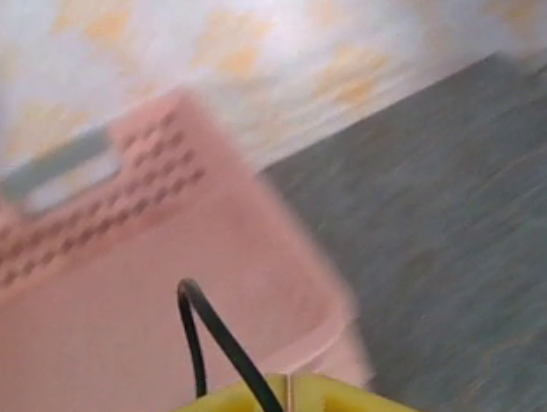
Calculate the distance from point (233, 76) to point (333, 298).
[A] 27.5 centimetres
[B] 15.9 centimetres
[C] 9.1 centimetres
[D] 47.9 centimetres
[A]
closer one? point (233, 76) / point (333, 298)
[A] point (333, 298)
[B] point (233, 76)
[A]
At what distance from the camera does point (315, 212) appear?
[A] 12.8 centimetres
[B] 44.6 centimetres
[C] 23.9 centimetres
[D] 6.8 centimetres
[B]
